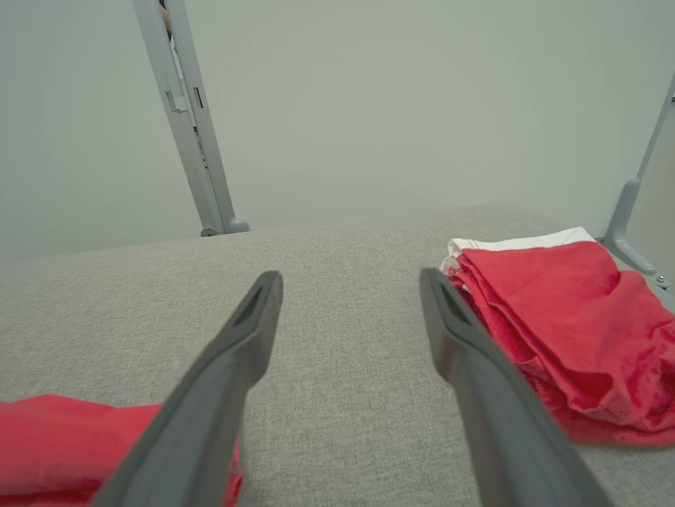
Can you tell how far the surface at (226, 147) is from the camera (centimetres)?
66.8
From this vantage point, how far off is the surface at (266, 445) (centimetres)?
19.4
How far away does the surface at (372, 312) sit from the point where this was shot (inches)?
11.0
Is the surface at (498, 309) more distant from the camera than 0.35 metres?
No.
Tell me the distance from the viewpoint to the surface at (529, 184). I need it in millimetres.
778
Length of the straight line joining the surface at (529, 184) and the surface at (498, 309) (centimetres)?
68.3
